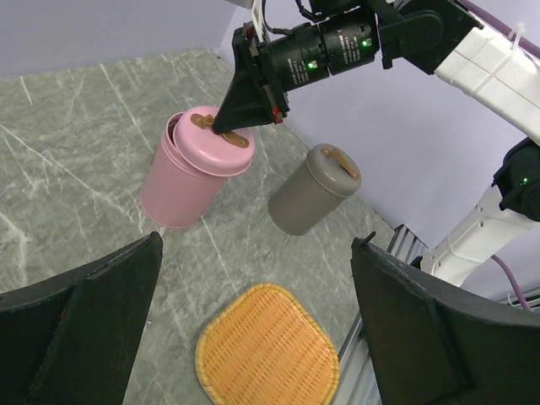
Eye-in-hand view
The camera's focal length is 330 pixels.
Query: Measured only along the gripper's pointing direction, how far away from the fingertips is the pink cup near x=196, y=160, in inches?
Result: It's 8.7 in.
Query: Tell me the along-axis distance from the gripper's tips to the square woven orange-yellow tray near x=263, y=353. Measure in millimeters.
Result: 56 mm ahead.
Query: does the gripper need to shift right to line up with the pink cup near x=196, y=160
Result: Nope.
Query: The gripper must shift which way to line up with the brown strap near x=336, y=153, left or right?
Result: Right, as far as I can tell.
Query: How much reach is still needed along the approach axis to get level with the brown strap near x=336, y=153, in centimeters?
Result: Something like 34.8 cm.
